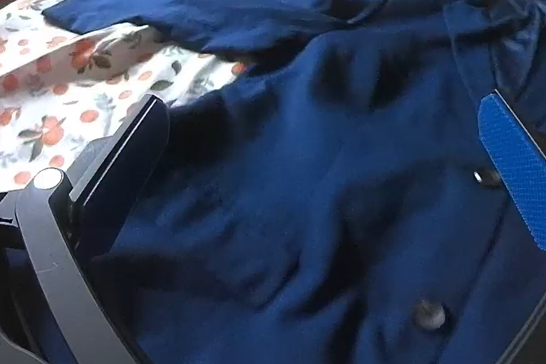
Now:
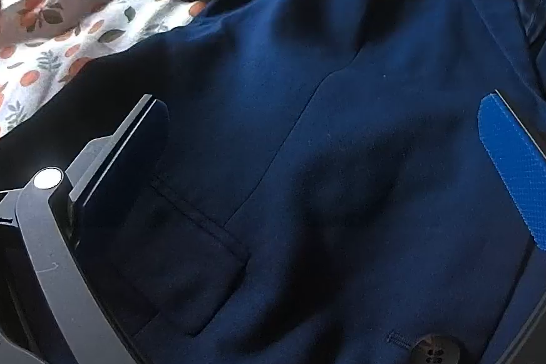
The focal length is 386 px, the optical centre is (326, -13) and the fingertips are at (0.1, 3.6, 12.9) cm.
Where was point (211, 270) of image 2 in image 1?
[273, 263]
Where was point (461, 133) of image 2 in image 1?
[447, 172]
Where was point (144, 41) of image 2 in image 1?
[203, 96]
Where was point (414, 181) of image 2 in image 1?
[414, 202]
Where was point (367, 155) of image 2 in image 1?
[382, 186]
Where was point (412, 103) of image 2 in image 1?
[414, 151]
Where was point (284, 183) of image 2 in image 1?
[324, 203]
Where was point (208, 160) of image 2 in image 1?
[266, 187]
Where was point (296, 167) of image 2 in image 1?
[333, 192]
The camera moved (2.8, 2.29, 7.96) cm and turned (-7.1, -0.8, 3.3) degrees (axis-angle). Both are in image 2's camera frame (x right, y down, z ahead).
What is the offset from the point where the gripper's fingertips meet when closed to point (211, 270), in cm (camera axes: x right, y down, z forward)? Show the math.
In image 1: (273, 263)
Lens distortion: too large to triangulate
Depth by eye: about 12.1 cm
Right of the camera: about -4.7 cm
Down from the camera: about 11.6 cm
From the fingertips = (right, down, depth) - fingertips = (-4.7, 11.6, 12.1) - (0.1, 3.6, 12.9) = (-4.8, 8.0, -0.8) cm
Between the fingers? no
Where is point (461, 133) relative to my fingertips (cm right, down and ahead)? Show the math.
In image 1: (447, 172)
Lens distortion: too large to triangulate
Depth by eye: about 15.5 cm
Right of the camera: about 6.0 cm
Down from the camera: about 6.5 cm
From the fingertips = (right, down, depth) - fingertips = (6.0, 6.5, 15.5) - (0.1, 3.6, 12.9) = (5.9, 2.9, 2.6) cm
Between the fingers? no
